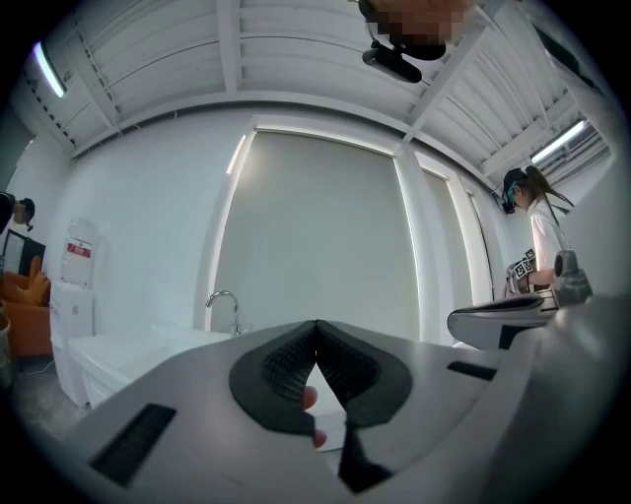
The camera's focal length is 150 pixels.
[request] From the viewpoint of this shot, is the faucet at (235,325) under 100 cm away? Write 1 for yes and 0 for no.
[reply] 1
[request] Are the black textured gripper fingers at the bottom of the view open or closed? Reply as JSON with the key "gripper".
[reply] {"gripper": "closed"}
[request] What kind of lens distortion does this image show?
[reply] The image has strong fisheye distortion, with curved lines and dark rounded corners.
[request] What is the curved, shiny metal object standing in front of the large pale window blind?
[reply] It is a faucet with a curved spout.
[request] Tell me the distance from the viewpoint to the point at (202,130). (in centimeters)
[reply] 87.9
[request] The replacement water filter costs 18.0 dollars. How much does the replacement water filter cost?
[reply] The replacement water filter costs 18.0 dollars.
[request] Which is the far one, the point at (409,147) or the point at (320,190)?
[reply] point at (409,147)
